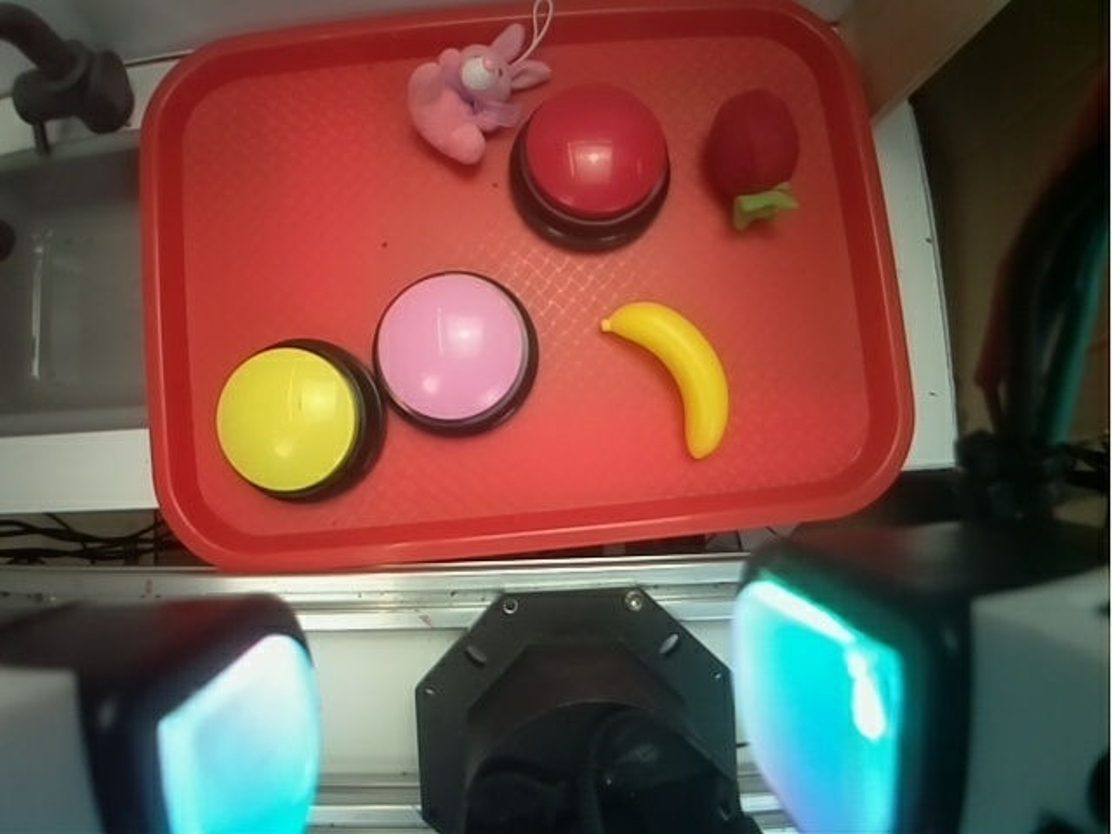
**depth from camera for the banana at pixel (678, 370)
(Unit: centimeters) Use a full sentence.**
In camera coordinates, the banana at pixel (678, 370) has a depth of 30.2 cm.

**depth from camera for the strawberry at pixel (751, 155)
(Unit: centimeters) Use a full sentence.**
In camera coordinates, the strawberry at pixel (751, 155) has a depth of 29.0 cm.

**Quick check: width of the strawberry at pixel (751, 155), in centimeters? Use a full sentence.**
The strawberry at pixel (751, 155) measures 4.9 cm across.

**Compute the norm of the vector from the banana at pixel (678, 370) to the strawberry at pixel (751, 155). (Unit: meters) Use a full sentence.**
Measured point to point, the banana at pixel (678, 370) and the strawberry at pixel (751, 155) are 0.118 m apart.

